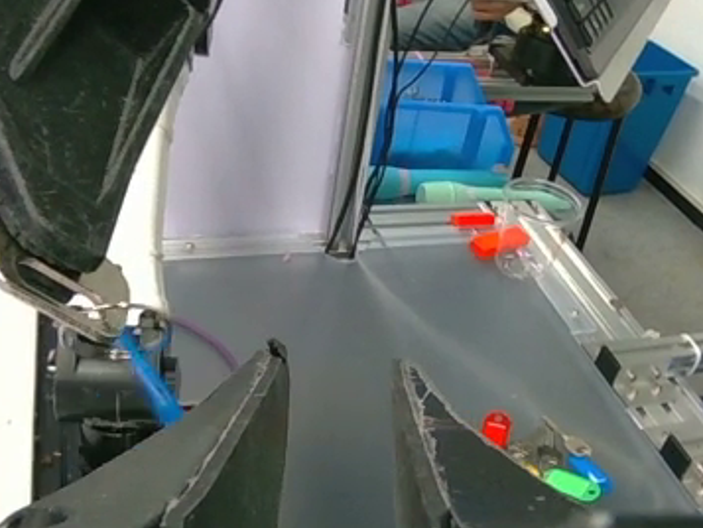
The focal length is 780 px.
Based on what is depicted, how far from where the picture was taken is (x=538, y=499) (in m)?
0.08

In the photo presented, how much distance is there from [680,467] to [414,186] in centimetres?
49.4

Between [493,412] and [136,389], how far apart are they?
340 millimetres

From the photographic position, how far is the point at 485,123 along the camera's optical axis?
1.06m

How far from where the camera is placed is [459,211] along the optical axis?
96.9 centimetres

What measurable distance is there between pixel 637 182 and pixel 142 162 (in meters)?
2.55

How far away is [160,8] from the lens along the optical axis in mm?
168

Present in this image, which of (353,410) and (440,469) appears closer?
(440,469)

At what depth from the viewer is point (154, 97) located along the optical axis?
0.498 ft

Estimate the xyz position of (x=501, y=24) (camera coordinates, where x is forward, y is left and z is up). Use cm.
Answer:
(146.8, -28.3, 45.1)

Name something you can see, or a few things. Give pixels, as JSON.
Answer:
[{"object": "keyring", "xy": [50, 284]}]

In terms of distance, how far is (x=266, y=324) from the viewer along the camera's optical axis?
29.71 inches

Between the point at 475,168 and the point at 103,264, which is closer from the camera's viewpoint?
the point at 103,264

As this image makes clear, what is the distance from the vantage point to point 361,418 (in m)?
0.67

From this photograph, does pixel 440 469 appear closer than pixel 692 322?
Yes

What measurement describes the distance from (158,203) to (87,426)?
0.549ft

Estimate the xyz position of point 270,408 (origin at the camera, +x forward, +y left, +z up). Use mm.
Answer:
(123, 13, -23)

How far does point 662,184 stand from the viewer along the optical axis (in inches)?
111.73
